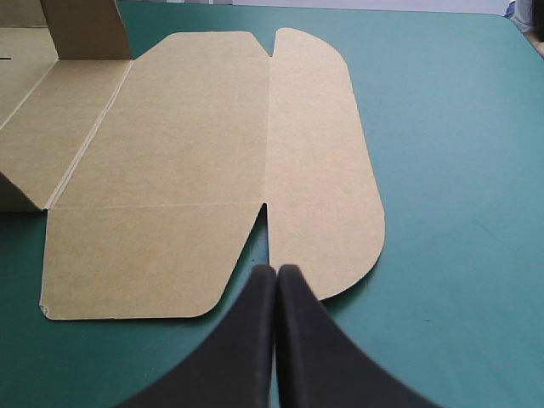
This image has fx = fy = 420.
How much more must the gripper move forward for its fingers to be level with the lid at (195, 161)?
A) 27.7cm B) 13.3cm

A

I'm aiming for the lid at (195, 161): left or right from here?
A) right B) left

B

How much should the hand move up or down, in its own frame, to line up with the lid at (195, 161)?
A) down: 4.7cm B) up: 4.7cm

A

